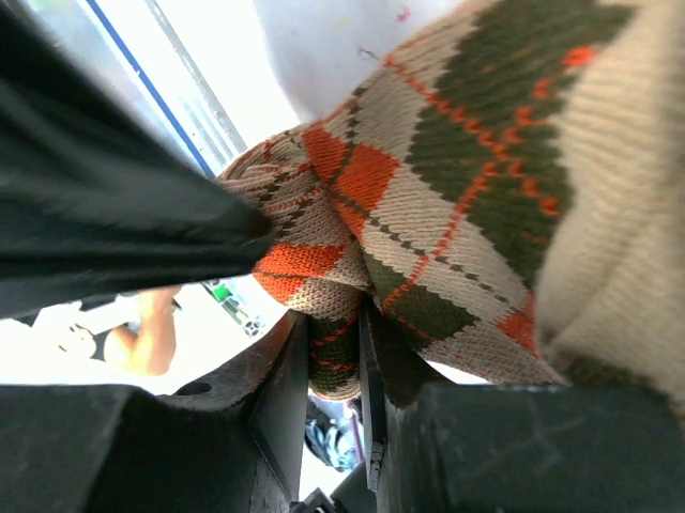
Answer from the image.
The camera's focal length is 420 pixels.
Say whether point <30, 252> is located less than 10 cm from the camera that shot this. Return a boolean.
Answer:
true
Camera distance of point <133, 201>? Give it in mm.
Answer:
77 mm
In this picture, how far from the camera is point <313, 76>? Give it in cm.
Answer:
11.0 cm
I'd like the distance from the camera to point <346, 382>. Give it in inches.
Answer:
5.2 in
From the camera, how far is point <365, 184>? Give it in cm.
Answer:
9.2 cm
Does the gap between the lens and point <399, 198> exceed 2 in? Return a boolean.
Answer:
true
